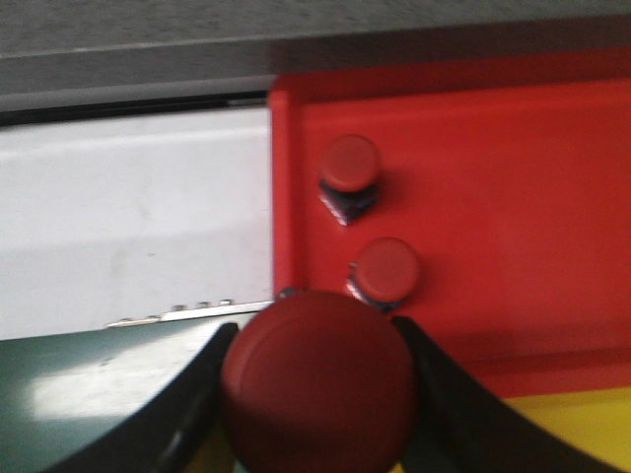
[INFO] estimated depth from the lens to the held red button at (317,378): 84 mm
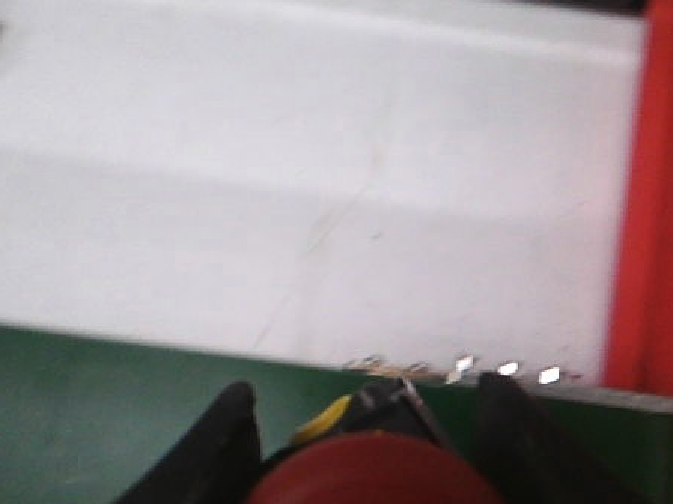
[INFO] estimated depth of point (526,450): 88 mm
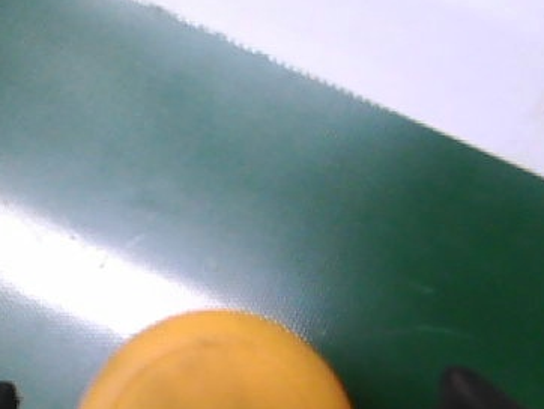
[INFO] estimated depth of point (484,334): 166 mm
